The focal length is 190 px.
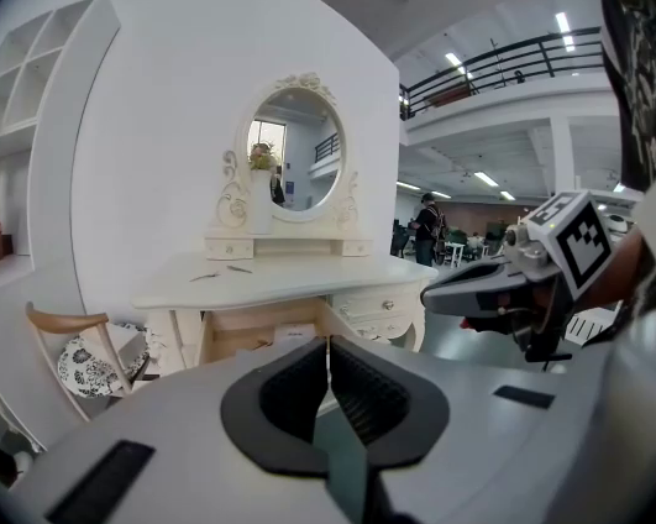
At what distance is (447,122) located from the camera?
2127 millimetres

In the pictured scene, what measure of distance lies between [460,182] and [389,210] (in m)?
4.87

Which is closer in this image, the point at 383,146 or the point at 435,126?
the point at 383,146

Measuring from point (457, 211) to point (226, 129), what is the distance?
6.43 m

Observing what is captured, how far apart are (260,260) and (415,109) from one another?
4069mm

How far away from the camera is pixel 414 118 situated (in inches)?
102.07

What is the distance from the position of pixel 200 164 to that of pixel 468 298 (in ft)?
2.94

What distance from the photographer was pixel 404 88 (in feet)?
8.52

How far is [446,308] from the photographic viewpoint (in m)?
0.16

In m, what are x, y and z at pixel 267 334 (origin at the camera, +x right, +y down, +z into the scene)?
(-0.160, 0.193, 0.467)

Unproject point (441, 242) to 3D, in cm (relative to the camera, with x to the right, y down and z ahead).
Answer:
(212.3, -34.2, 315.1)

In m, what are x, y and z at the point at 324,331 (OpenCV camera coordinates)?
(-0.010, 0.193, 0.498)

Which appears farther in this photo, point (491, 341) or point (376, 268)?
point (491, 341)

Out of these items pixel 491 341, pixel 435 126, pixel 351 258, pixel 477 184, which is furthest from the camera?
pixel 477 184

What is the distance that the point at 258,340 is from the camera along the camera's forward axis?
44.0cm

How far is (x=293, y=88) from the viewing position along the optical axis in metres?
0.62

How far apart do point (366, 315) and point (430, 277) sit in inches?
12.16

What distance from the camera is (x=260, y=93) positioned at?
0.58 m

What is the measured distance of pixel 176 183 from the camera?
0.58 m

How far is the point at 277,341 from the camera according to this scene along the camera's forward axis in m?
0.44

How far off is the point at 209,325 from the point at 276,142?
0.74 m

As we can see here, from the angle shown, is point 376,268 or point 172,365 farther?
point 376,268

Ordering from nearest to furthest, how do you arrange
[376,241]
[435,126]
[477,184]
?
[376,241], [435,126], [477,184]
